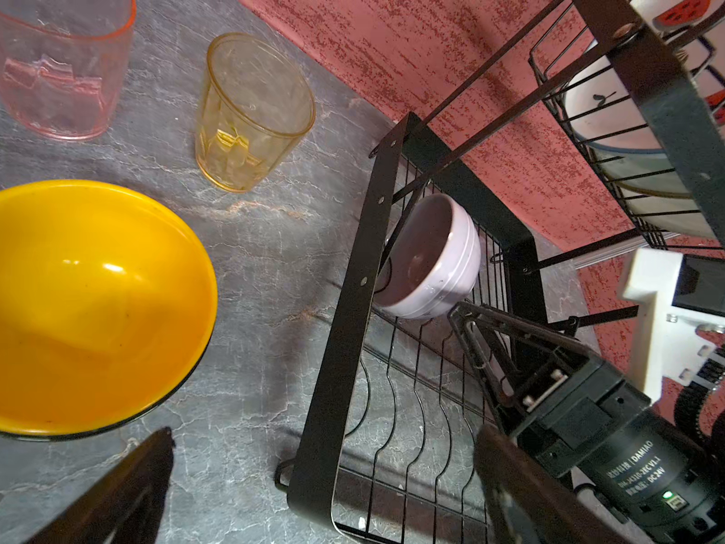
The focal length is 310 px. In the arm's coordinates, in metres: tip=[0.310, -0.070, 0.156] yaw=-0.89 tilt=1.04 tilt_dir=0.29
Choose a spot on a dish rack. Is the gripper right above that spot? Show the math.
Dish rack: at (379, 477)
Going straight down, the gripper lands at: (202, 441)
Offset right in the picture ≈ 0.153 m
Offset up in the picture ≈ -0.029 m
Picture right, in the arm's axes = (cos(yaw), sin(yaw)) = (cos(-0.89), sin(-0.89)) = (0.629, -0.777)
Picture up, in the arm's axes = (-sin(yaw), cos(yaw)) = (0.777, 0.629)
Move = offset right × picture right + offset up × picture up = 0.153 × (0.629, -0.777) + (-0.029) × (0.777, 0.629) = (0.074, -0.137) m
Target = tip + move = (0.310, -0.070) + (0.074, -0.137) = (0.384, -0.207) m
Distance to move = √(0.074² + (-0.137)²) = 0.156 m
Lined up (within 0.02 m)? 0.156 ≥ 0.02, so no
